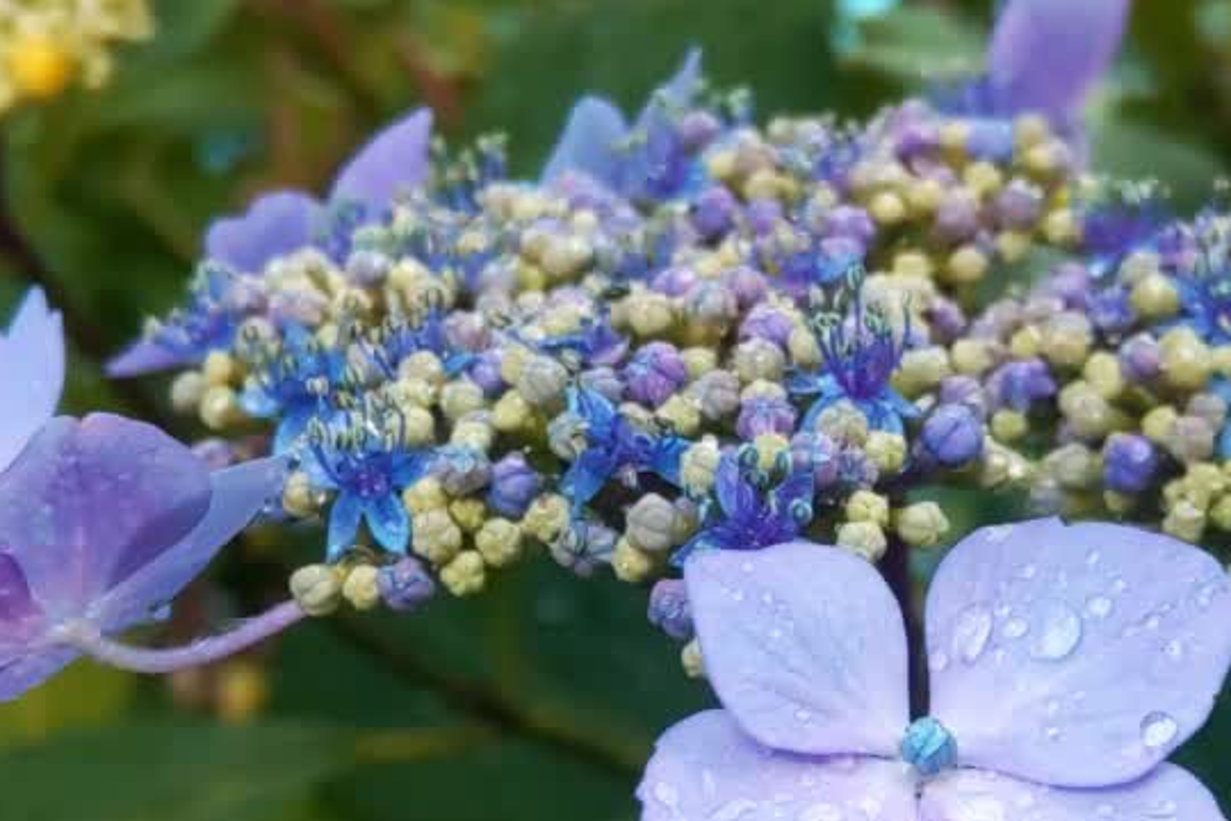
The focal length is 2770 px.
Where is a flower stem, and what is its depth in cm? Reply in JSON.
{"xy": [192, 648], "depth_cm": 15.3}
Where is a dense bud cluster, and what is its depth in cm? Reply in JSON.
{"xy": [796, 347], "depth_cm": 15.5}
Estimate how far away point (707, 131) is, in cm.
18.0
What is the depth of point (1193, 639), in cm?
14.4
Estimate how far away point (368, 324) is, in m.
0.170
